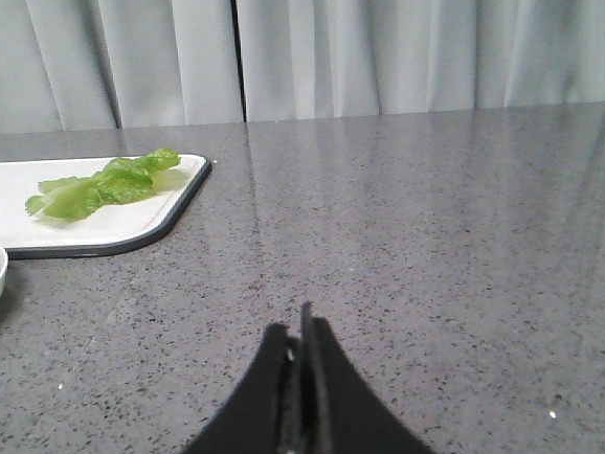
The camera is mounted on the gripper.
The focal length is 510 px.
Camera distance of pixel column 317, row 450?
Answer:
7.3 cm
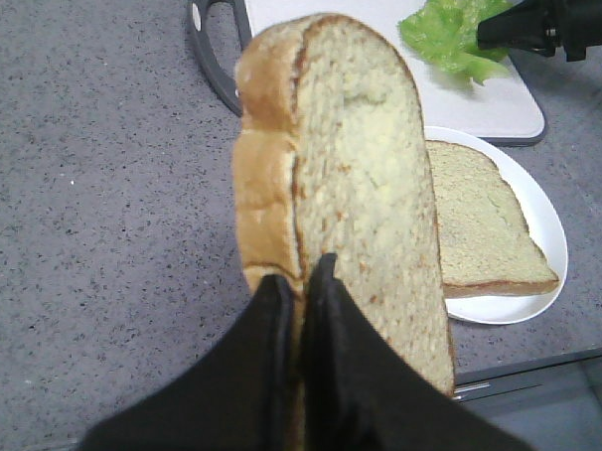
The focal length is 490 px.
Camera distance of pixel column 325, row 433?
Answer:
8.5 cm
